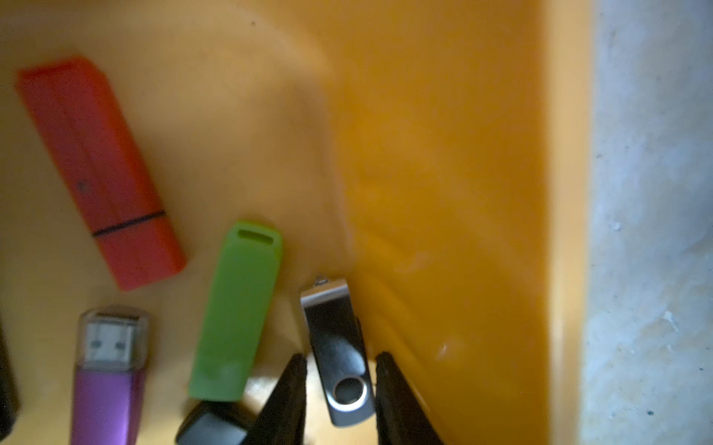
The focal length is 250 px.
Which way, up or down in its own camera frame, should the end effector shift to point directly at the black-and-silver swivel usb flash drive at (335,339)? In the picture, up.
